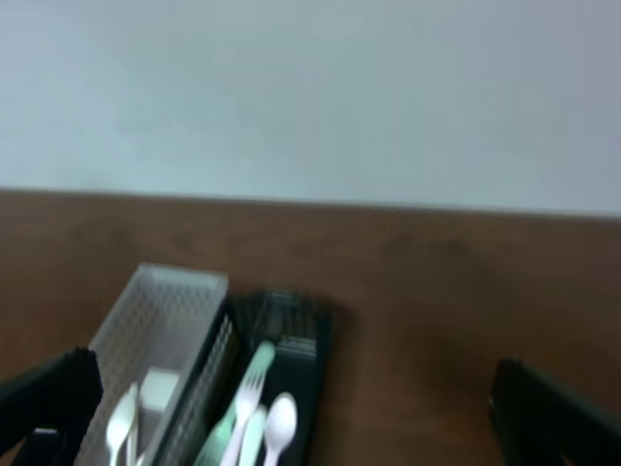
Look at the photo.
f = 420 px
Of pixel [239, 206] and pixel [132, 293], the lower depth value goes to pixel [132, 293].
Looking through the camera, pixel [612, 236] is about 593 mm away.
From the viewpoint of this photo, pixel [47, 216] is 748 mm away.
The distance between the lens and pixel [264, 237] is 656 mm.
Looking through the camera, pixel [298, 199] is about 702 mm away.
